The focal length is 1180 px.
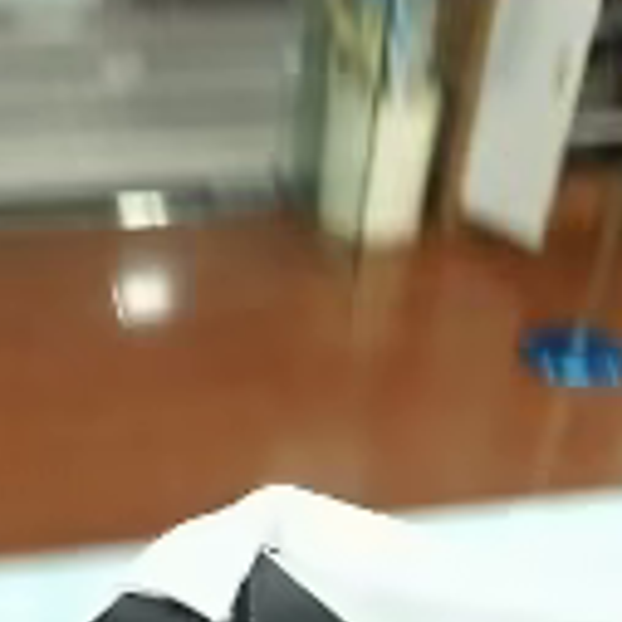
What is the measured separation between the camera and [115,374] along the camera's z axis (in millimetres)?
1734

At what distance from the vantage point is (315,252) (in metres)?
2.123

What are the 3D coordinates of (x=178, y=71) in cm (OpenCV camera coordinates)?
(-21.9, -39.6, 197.1)

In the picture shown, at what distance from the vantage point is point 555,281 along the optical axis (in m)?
2.107

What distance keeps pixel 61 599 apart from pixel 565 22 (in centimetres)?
139.3

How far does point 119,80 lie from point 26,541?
0.846 meters

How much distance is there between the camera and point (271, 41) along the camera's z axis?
1997mm

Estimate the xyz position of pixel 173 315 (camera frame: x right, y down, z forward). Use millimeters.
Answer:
(-221, 8, 1896)

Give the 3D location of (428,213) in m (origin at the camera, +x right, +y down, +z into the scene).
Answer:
(0.218, -0.182, 2.238)

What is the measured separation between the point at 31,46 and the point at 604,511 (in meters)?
1.208

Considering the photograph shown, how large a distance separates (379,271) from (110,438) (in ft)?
2.190

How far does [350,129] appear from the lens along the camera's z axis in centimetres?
207.0

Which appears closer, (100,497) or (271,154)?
(100,497)

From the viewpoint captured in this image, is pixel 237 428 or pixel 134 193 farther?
pixel 134 193

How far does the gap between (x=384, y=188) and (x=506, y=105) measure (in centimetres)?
25.0

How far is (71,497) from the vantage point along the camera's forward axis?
1.491 metres

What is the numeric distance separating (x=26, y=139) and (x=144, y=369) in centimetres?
47.0

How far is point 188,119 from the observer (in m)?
2.029

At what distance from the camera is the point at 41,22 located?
183.9 centimetres

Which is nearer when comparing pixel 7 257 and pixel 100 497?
pixel 100 497

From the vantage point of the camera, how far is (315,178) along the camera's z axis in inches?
84.62
